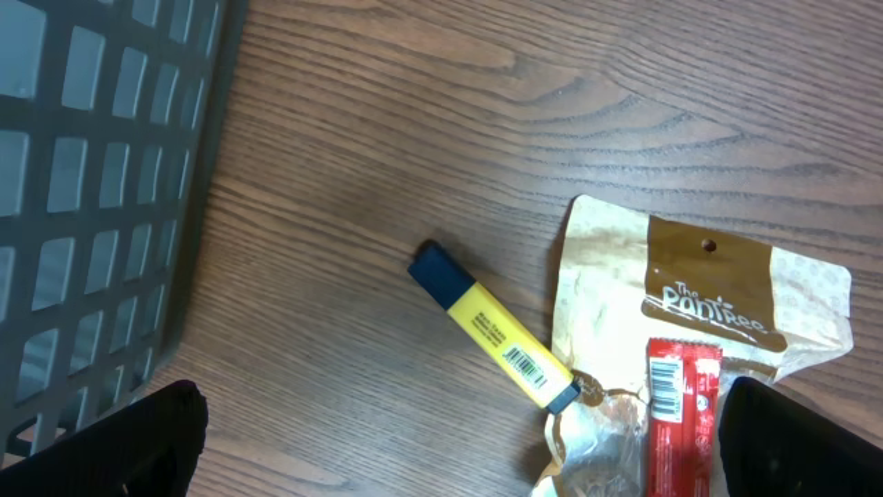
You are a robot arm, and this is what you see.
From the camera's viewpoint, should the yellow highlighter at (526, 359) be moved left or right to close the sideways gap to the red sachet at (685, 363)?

right

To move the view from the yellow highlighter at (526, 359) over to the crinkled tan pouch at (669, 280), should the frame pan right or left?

right

